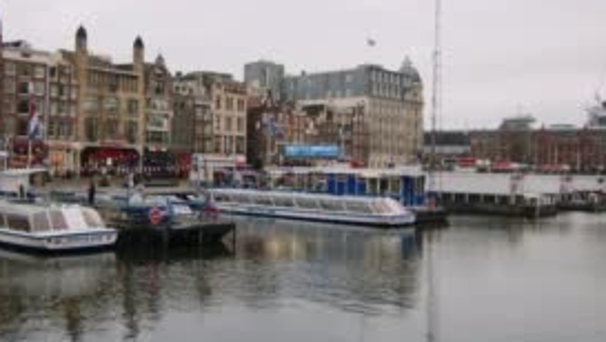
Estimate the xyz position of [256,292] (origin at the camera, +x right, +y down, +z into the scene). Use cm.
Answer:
(-216, 547, 3213)

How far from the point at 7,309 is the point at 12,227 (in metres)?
15.3

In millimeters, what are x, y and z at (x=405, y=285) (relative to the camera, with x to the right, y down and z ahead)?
(4906, 5657, 35998)

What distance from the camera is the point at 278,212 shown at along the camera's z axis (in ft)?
231

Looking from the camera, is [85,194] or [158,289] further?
[85,194]

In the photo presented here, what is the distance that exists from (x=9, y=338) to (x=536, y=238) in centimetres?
4981

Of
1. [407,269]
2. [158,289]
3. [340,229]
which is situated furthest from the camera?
[340,229]

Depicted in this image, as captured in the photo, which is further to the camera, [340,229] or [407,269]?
[340,229]

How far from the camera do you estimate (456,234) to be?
207 ft

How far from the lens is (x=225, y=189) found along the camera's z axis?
7577cm

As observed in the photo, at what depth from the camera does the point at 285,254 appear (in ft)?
149

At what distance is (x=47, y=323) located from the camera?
24.2 m

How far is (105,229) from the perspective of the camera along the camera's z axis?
131 feet

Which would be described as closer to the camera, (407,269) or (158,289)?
(158,289)

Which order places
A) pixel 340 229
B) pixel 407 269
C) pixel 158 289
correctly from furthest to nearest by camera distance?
pixel 340 229 → pixel 407 269 → pixel 158 289

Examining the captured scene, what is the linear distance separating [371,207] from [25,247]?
33.1 metres

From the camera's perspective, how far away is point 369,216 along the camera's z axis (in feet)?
207

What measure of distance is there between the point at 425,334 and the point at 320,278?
1129 centimetres

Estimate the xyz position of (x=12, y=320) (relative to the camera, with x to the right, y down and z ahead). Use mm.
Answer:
(-10273, 5309, 24240)

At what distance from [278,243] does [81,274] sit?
63.0ft

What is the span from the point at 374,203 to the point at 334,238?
1007 centimetres

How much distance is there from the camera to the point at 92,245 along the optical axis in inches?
1553

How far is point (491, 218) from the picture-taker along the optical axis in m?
82.8
